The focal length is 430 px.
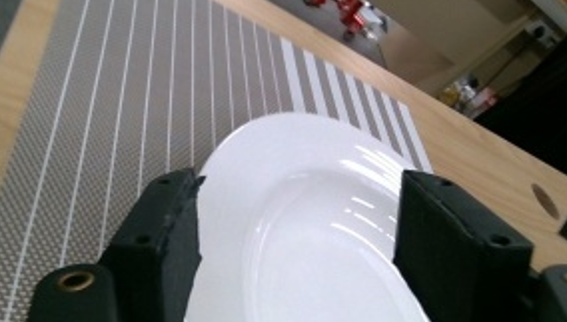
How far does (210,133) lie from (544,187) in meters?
0.471

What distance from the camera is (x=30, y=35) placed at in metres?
0.193

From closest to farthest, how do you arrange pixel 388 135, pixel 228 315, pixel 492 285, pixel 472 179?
pixel 492 285
pixel 228 315
pixel 388 135
pixel 472 179

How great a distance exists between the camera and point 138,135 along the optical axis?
199 millimetres

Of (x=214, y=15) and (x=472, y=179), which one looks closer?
(x=214, y=15)

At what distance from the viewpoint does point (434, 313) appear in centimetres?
8.8

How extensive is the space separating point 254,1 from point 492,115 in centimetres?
137.7

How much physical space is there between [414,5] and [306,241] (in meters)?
1.671

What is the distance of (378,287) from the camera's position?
24.1 cm

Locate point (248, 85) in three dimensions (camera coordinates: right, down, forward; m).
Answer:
(-0.022, -0.048, 0.274)

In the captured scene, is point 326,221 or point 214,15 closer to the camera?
point 326,221

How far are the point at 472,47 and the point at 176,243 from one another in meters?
1.978

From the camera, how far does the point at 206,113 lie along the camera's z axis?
23.5 centimetres

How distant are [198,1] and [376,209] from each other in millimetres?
181

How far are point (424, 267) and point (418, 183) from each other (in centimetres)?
1.8

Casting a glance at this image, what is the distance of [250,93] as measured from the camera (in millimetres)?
271

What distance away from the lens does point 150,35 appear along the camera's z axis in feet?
0.798

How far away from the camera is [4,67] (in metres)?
0.176

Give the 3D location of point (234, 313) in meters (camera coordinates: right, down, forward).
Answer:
(-0.016, 0.050, 0.140)

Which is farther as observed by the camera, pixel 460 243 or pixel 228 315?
pixel 228 315

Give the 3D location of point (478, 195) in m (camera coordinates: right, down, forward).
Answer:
(0.177, 0.031, 0.403)

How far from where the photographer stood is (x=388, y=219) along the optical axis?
0.820ft

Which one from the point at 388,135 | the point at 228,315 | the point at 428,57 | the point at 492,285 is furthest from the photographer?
the point at 428,57
